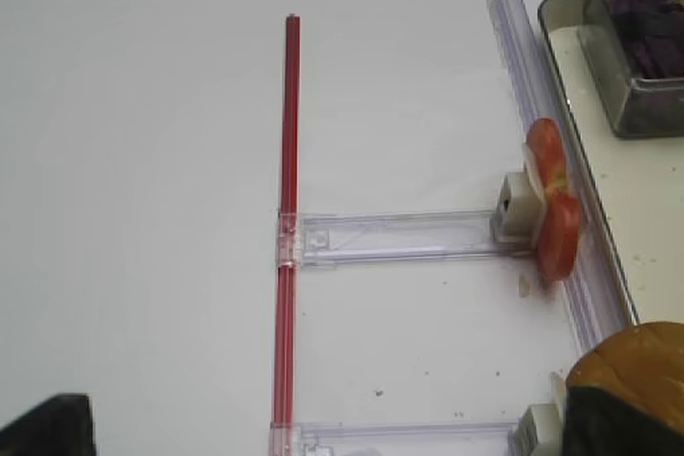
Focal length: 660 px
Which way does the dark purple cabbage leaf travel if it's shoved outward, away from the photo's middle, right or left?
Right.
If you cut the photo in half but wanted to keep the dark purple cabbage leaf, which half would you throw away, left or right?
Left.
